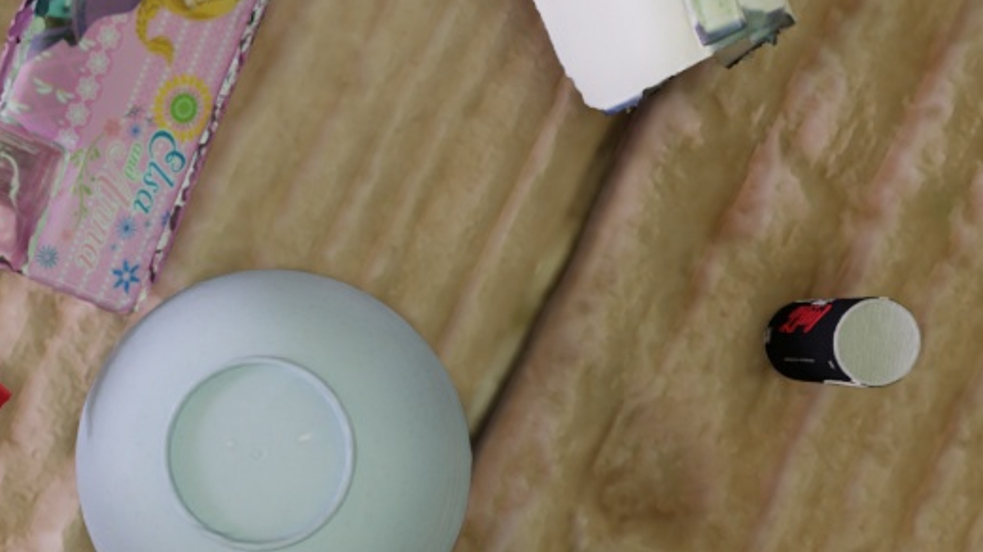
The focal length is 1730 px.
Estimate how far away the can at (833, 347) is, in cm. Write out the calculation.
Opposite edges: (763, 343), (922, 343)
Real size: about 5.8 cm
Size in pixels = 922 - 763 = 159 px
Depth = focal length * real size / size in pixels = 1730 * 5.8 / 159 = 63.1 cm
